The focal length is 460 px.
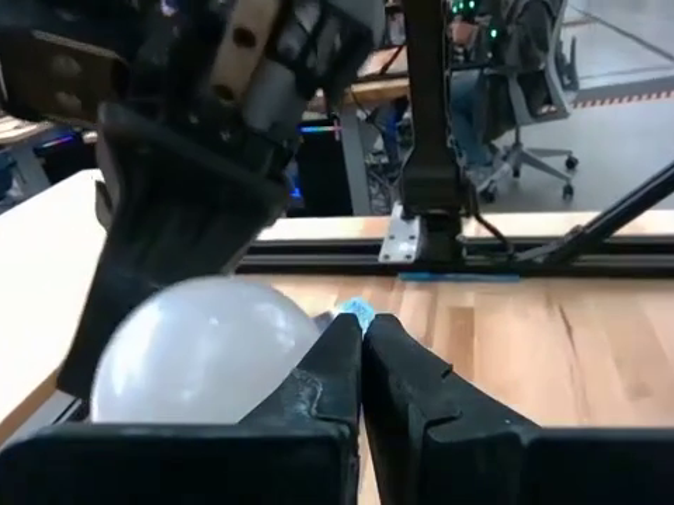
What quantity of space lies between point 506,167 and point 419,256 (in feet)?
6.05

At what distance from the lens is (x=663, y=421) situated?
1.273ft

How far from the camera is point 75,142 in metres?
2.42

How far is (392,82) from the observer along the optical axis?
178.4 centimetres

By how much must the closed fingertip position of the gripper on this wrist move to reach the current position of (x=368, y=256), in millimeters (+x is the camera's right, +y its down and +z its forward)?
(39, -15, 553)

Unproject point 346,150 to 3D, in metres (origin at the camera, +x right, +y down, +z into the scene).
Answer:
(0.039, -0.457, 2.054)

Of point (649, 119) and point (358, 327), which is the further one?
point (649, 119)

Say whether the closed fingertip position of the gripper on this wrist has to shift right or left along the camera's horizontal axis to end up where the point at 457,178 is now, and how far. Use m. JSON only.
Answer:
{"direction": "right", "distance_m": 0.134}

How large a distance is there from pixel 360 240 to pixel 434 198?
166mm

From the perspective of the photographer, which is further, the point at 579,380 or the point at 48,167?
the point at 48,167

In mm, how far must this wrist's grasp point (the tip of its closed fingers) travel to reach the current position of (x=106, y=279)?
75

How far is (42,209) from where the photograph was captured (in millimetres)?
1186

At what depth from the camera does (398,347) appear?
3.30 inches

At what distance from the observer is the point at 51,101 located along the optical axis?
15.0cm

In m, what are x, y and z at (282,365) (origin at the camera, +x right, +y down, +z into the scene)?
(-0.011, 0.024, 0.095)

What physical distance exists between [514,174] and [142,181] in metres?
2.35

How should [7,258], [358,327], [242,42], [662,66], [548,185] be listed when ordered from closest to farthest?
[358,327] < [242,42] < [7,258] < [548,185] < [662,66]

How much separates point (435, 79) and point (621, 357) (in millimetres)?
338

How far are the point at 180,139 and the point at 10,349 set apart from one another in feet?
2.27

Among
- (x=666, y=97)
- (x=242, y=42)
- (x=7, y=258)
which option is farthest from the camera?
(x=666, y=97)

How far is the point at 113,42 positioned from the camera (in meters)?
0.14

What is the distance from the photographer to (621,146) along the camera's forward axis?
232.3 cm

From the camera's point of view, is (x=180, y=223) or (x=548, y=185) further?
(x=548, y=185)

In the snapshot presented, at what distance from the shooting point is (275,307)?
0.341 feet

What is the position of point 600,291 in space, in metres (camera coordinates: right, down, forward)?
(0.311, 0.046, 0.546)

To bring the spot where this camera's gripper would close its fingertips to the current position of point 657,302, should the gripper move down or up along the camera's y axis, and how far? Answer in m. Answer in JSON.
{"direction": "down", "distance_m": 0.036}

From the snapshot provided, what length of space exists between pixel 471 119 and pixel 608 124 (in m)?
1.12
